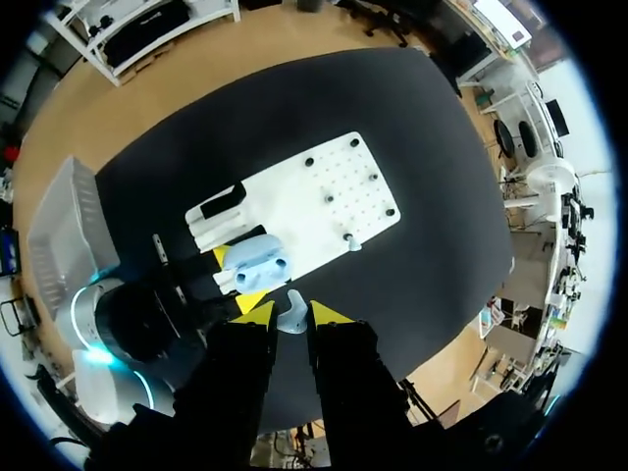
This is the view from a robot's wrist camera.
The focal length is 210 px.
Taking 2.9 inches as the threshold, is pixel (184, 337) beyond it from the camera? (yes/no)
Yes
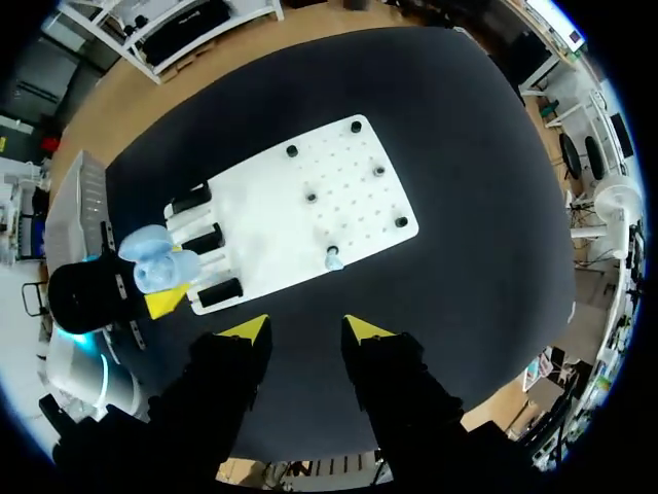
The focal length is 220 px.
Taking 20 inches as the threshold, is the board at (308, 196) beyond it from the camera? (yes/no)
No
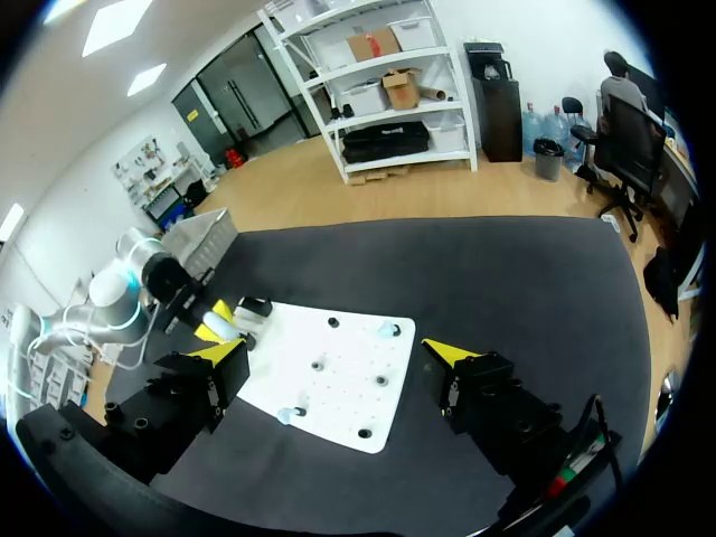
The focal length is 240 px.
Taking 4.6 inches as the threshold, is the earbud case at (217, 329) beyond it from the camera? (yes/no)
Yes
